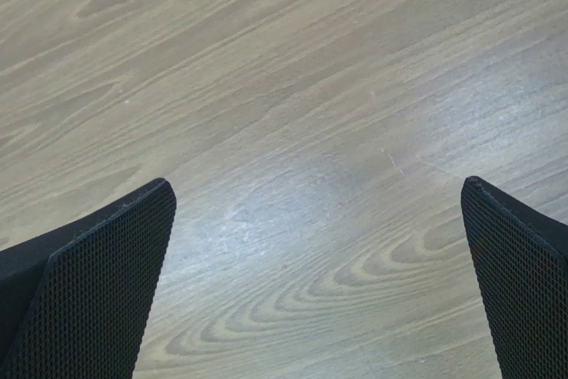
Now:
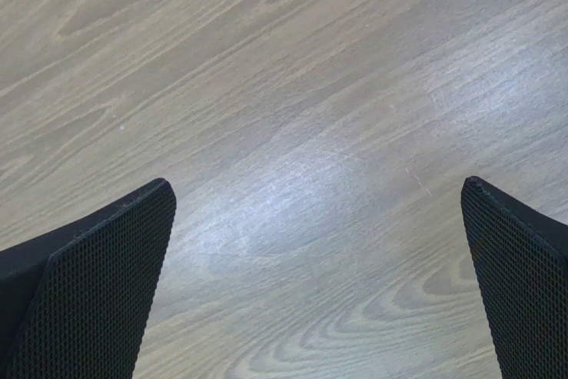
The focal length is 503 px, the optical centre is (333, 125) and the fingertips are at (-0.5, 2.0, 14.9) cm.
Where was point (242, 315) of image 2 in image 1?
[222, 277]
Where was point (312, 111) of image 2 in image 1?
[301, 94]
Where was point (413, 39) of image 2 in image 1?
[394, 35]
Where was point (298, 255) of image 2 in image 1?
[278, 223]
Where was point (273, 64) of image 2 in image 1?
[269, 52]
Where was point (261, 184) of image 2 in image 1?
[250, 157]
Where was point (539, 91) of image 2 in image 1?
[501, 85]
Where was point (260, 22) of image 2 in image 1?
[261, 14]
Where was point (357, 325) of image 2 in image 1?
[327, 289]
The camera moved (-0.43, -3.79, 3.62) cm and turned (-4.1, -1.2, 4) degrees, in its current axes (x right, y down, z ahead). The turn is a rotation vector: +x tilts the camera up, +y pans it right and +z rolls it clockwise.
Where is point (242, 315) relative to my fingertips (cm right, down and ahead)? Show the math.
In image 1: (222, 277)
Lens distortion: small
With the camera's turn undone = (222, 277) rotated by (4.1, 1.2, -4) degrees = (244, 245)
Shift in y = 245 - 315 = -70 px
Pixels from centre = 245 - 125 = 120 px
Depth = (focal length · move down - pixels from centre · move ahead) / shift = (503 · (-3.79) - 120 · 3.62) / (-70) = (-1906.37 - 434.4) / (-70) = -2340.77 / (-70) = 33.4 cm
Right of the camera = (x - centre x) · depth / focal length = (242 - 333) · 33.4 / 503 = -6.0 cm
Down from the camera = (y - centre y) · depth / focal length = (315 - 125) · 33.4 / 503 = 12.6 cm
From the fingertips = (right, down, depth) - fingertips = (-6.0, 12.6, 33.4) - (-0.5, 2.0, 14.9) = (-5.5, 10.6, 18.5) cm
Is that point where the fingertips would close? no
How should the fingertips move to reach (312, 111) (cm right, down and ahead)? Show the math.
In image 1: (301, 94)
Lens distortion: small
With the camera's turn undone = (301, 94) rotated by (4.1, 1.2, -4) degrees = (308, 60)
Shift in y = 60 - 111 = -51 px
Pixels from centre = 60 - 125 = -65 px
Depth = (focal length · move down - pixels from centre · move ahead) / shift = (503 · (-3.79) - (-65) · 3.62) / (-51) = (-1906.37 - (-235.3)) / (-51) = -1671.07 / (-51) = 32.8 cm
Right of the camera = (x - centre x) · depth / focal length = (312 - 333) · 32.8 / 503 = -1.4 cm
Down from the camera = (y - centre y) · depth / focal length = (111 - 125) · 32.8 / 503 = -0.9 cm
From the fingertips = (right, down, depth) - fingertips = (-1.4, -0.9, 32.8) - (-0.5, 2.0, 14.9) = (-0.9, -2.9, 17.9) cm
Is that point where the fingertips would close? no
